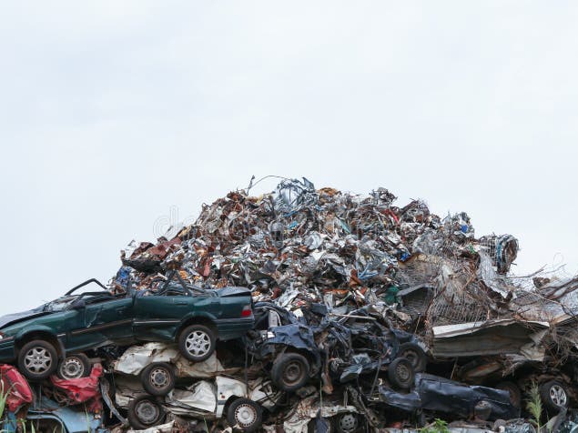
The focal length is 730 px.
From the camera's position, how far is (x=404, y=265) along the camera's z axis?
1943 centimetres

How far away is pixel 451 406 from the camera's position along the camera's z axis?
13.8m

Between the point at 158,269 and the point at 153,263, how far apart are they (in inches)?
11.5

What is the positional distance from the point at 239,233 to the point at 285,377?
29.2 ft

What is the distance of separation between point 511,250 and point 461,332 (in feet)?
28.7

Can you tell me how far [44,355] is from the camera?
12.4 m

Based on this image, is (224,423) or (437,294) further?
(437,294)

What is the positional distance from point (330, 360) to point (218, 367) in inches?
84.1

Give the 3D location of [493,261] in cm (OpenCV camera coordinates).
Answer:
(614, 135, 2181)

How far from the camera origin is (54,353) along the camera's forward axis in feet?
41.0

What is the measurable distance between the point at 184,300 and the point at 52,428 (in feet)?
10.3

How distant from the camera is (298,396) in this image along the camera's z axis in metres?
13.9

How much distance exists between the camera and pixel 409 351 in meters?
14.5

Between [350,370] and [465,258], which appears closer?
[350,370]

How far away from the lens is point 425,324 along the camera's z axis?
51.5 ft

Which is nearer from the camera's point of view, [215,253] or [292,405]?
[292,405]

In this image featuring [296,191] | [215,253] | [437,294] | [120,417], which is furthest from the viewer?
[296,191]

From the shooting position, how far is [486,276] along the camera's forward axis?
1744 centimetres

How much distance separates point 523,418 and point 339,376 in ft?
12.5

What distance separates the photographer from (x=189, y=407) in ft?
43.4

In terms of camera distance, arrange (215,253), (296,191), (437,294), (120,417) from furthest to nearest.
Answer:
(296,191), (215,253), (437,294), (120,417)

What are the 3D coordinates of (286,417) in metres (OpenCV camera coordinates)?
(-0.05, 3.78, 13.63)

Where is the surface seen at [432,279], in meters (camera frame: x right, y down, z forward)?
(3.42, 1.51, 17.30)
